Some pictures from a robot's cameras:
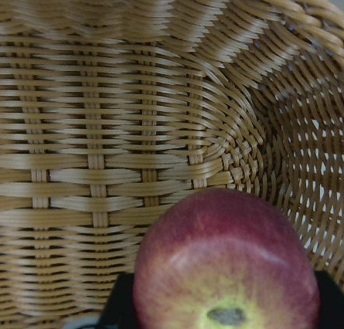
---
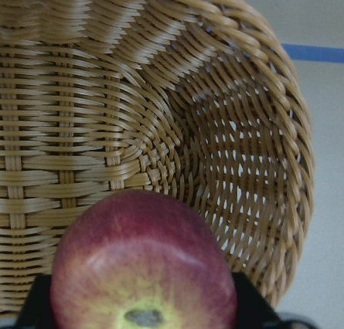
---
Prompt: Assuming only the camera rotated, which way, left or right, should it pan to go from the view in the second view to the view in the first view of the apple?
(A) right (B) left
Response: (B) left

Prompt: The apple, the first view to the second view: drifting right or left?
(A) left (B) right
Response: (A) left

